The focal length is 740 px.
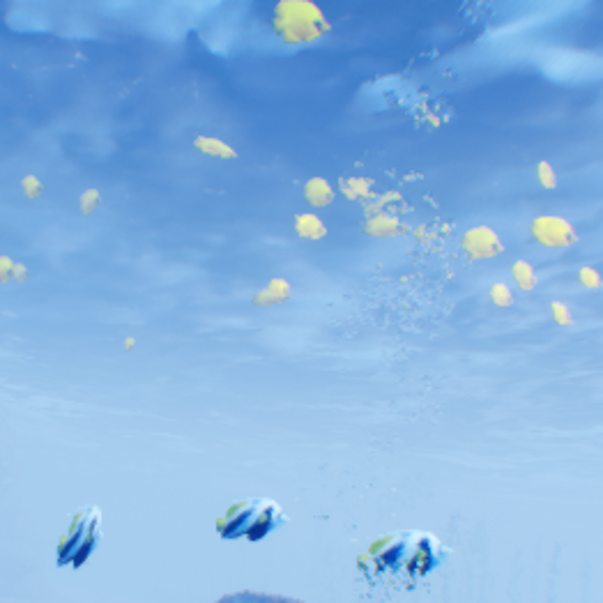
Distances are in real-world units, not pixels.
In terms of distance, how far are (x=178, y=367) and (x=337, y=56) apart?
23.5 metres

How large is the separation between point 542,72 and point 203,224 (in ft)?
29.4

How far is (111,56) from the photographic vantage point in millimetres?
13374

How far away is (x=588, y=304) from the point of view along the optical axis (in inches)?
922

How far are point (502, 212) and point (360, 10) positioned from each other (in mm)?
7399

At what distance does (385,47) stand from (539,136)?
13.0 feet

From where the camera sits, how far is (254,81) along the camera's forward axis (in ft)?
45.8

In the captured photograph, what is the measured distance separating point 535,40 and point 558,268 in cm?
928

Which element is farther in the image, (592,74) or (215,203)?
(215,203)

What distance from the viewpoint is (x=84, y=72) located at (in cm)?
1381

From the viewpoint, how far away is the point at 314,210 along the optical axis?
18.6m

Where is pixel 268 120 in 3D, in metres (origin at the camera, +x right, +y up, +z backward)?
(-0.81, 3.40, -15.10)

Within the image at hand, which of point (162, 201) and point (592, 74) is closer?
point (592, 74)

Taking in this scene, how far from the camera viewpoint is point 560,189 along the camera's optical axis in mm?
17174

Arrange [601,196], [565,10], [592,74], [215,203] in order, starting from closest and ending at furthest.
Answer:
[565,10]
[592,74]
[601,196]
[215,203]

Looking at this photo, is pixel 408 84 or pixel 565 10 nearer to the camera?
pixel 565 10

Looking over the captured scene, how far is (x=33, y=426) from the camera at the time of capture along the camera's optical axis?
59.5m

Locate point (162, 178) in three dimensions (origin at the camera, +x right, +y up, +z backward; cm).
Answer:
(-337, 277, -1741)

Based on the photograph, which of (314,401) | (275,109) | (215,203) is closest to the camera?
(275,109)

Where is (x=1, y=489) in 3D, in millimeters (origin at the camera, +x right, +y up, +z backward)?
(-20360, -12626, -45851)

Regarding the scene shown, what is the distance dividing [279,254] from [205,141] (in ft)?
26.3

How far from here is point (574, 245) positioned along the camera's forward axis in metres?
19.7

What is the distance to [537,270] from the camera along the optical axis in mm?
21250
